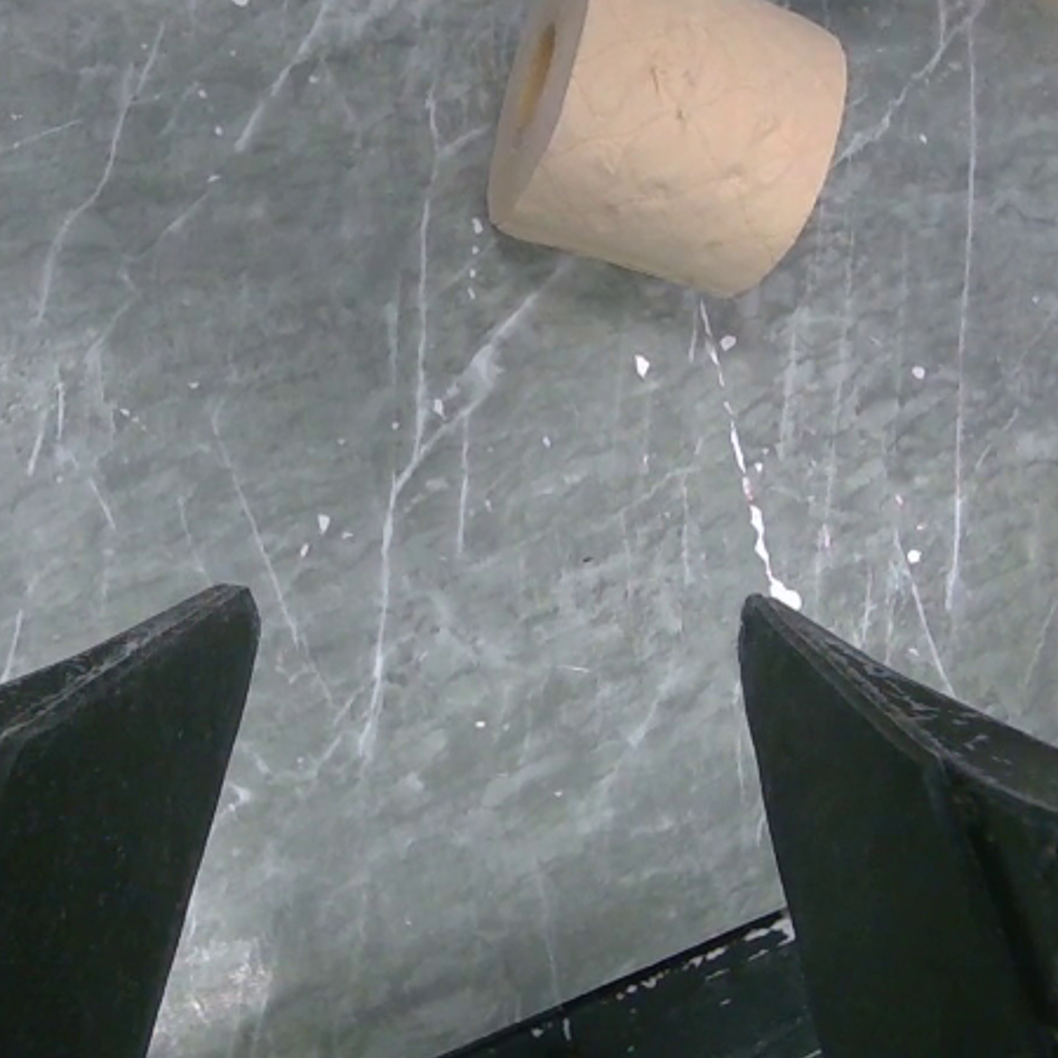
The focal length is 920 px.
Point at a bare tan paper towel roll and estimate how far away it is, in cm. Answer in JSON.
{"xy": [671, 106], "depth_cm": 32.4}
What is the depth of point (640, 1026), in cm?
37.8
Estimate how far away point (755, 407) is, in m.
0.43
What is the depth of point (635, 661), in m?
0.40
